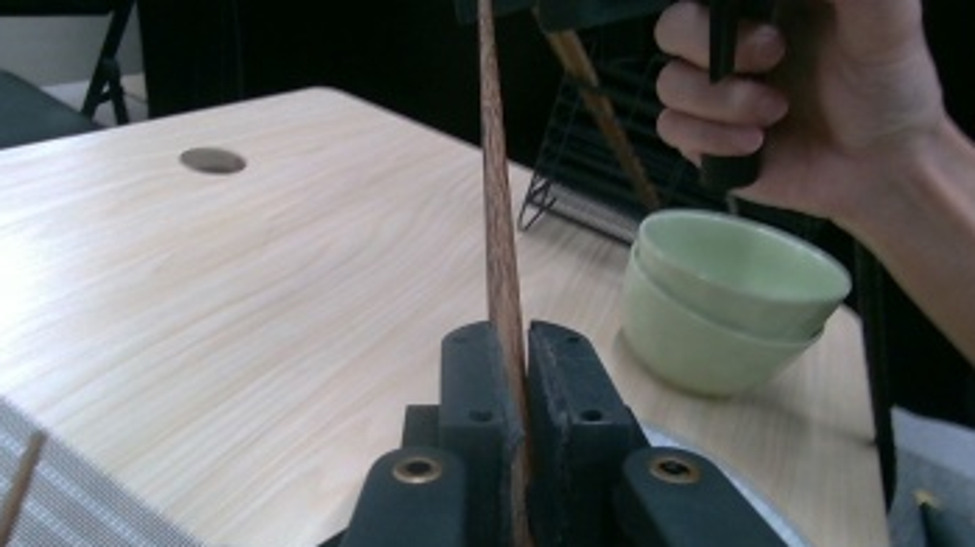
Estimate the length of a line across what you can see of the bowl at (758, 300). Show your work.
True size ≈ 10.9 cm
Edges: (638, 240), (837, 306)
Size in pixels = √((837 - 638)² + (306 - 240)²) = 210 px
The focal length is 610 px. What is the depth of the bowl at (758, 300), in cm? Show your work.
Distance from the camera = focal length · true size / size in pixels = 610 · 10.9 / 210 = 31.7 cm
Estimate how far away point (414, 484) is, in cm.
6.9
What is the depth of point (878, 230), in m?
0.265
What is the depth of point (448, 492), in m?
0.068
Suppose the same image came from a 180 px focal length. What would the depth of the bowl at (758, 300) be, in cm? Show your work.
Distance from the camera = focal length · true size / size in pixels = 180 · 10.9 / 210 = 9.3 cm
